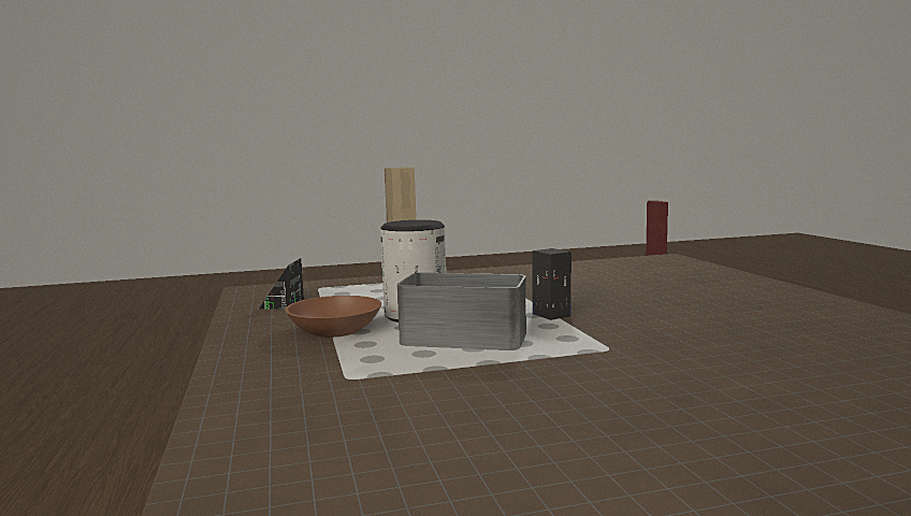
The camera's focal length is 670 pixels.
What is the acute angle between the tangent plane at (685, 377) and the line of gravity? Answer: 90°.
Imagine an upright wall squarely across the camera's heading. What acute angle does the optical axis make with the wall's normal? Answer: 10°.
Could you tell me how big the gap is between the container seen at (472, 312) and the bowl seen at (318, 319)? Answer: 32 millimetres.
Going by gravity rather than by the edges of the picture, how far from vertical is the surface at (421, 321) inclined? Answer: 0°.
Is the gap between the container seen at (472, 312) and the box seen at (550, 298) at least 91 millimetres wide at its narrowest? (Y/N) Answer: N.
